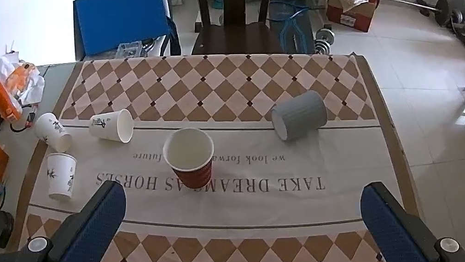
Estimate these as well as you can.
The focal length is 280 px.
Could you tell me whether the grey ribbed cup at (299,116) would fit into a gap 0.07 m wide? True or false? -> False
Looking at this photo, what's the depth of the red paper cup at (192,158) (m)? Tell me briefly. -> The red paper cup at (192,158) is at a depth of 0.515 m.
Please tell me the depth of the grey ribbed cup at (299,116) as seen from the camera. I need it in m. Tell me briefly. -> The distance between the lens and the grey ribbed cup at (299,116) is 0.582 m.
